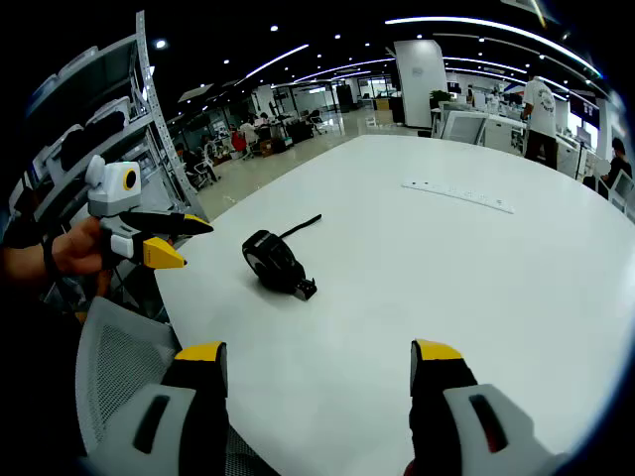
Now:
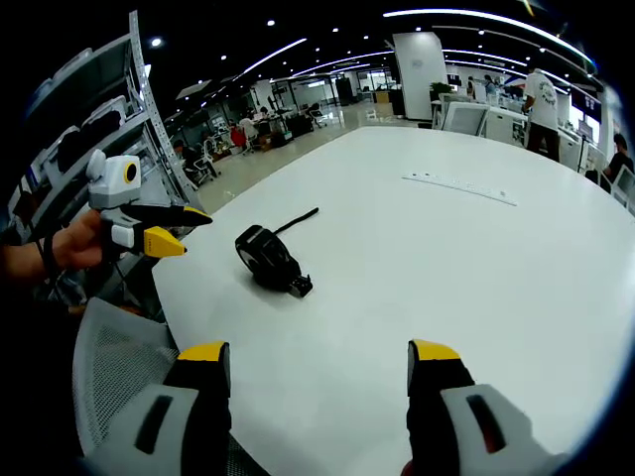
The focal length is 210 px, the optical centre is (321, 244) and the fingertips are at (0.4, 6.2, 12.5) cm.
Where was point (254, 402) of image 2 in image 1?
[254, 403]
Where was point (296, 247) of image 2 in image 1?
[299, 252]
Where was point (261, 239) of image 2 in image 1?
[268, 243]
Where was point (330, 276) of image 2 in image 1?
[333, 280]
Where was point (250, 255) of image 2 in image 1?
[257, 258]
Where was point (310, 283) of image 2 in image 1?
[315, 286]
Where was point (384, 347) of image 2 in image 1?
[386, 349]
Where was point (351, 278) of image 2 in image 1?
[354, 281]
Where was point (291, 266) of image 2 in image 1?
[296, 269]
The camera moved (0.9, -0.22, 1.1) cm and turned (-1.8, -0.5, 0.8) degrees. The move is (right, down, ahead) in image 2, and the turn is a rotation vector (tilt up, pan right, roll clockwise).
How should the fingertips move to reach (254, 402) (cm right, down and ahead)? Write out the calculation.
Same point in image 1: (254, 403)
Lens distortion: too large to triangulate
Estimated depth ≈ 18.0 cm
Right of the camera ≈ -7.6 cm
Down from the camera ≈ 17.9 cm
From the fingertips = (right, down, depth) - fingertips = (-7.6, 17.9, 18.0) - (0.4, 6.2, 12.5) = (-8.0, 11.7, 5.5) cm
Between the fingers? no
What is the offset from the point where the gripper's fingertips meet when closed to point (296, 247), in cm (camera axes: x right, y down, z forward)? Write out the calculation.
Same point in image 1: (299, 252)
Lens distortion: small
Corrected for the turn = (299, 252) rotated by (1.8, 0.5, -0.8) degrees = (301, 246)
Parallax in x = 301 - 296 = 5 px, too small to triangulate
Estimated depth ≈ 36.7 cm
Right of the camera = (x - centre x) * depth / focal length = (296 - 321) * 36.7 / 210 = -4.4 cm
Down from the camera = (y - centre y) * depth / focal length = (247 - 244) * 36.7 / 210 = 0.5 cm
From the fingertips = (right, down, depth) - fingertips = (-4.4, 0.5, 36.7) - (0.4, 6.2, 12.5) = (-4.8, -5.7, 24.2) cm
Between the fingers? no
